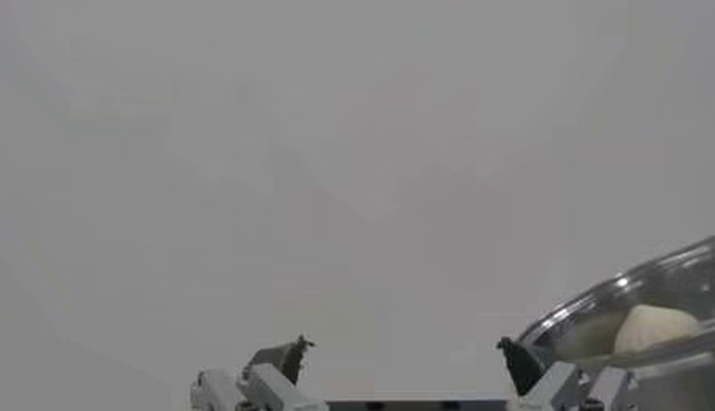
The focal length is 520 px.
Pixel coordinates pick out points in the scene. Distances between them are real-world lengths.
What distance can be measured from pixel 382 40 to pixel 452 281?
0.906ft

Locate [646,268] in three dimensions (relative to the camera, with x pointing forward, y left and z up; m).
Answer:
(0.473, -0.270, -0.059)

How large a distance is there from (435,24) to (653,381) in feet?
1.435

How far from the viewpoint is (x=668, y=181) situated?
22.60 inches

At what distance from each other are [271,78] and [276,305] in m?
0.249

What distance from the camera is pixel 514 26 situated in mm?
578

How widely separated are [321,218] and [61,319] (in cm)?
31.1

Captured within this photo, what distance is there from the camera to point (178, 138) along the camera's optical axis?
0.581 m

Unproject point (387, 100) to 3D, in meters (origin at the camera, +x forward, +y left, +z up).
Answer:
(0.578, -0.033, 0.114)

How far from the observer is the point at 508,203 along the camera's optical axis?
1.885ft

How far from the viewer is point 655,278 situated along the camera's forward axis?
1.539 feet

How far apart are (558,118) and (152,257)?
475mm

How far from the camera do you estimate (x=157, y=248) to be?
1.903 ft

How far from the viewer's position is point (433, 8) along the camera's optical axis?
580 mm

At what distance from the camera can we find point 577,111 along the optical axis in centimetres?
57.6

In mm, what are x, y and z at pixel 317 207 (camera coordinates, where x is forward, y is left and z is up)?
(577, 43, -2)

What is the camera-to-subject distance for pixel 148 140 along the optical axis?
22.89 inches

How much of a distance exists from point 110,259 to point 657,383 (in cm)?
53.7
